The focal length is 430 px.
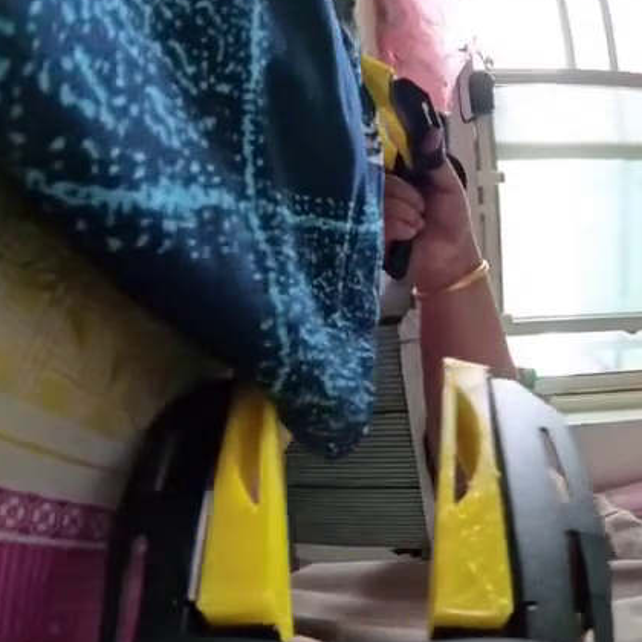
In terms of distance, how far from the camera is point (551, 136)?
4.917 ft

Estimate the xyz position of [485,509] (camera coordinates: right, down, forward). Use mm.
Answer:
(30, 35, 71)

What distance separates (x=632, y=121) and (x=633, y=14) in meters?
0.50

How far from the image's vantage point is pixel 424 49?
891mm

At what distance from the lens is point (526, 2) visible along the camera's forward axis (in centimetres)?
133.4

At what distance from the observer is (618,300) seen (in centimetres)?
162.2

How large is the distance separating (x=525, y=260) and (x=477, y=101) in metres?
0.69

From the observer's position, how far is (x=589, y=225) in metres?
1.57

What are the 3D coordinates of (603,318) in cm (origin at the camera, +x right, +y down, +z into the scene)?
(124.5, -3.0, 164.6)

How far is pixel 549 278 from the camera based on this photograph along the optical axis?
5.507 feet

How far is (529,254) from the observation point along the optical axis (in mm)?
1673

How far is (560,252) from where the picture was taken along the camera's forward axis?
163.9cm

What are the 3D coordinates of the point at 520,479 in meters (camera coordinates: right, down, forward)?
(0.039, 0.031, 0.075)

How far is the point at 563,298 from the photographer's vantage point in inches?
66.43
